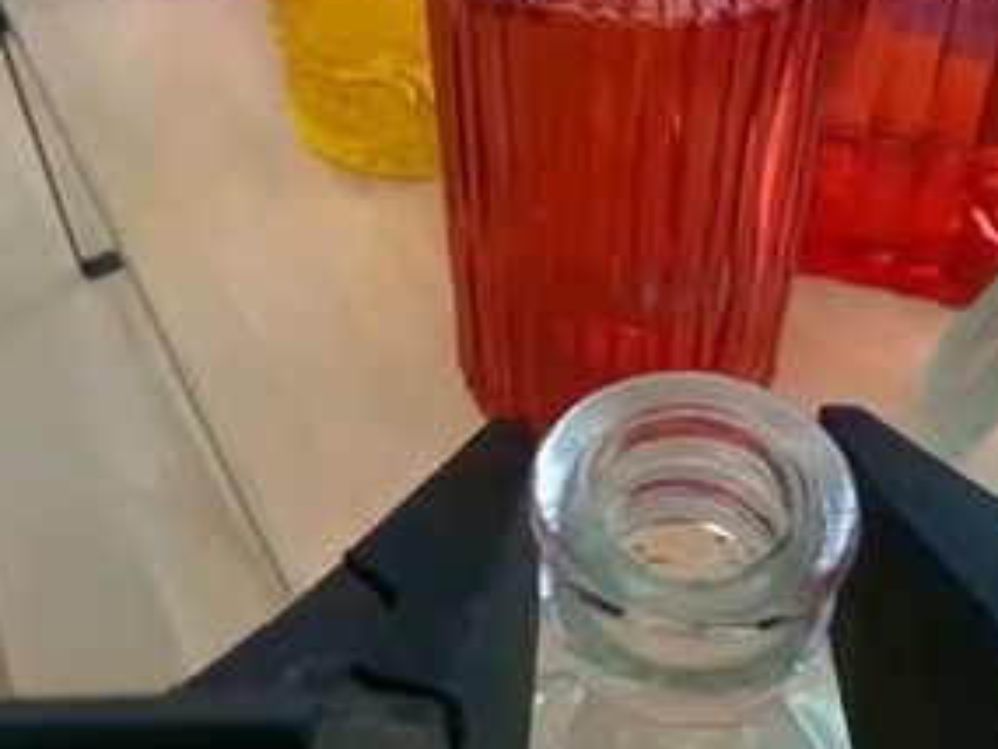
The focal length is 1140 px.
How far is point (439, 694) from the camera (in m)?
0.06
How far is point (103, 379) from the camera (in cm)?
40.7
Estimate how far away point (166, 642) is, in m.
0.33
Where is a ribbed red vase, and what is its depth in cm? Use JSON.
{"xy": [639, 40], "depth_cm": 14.4}
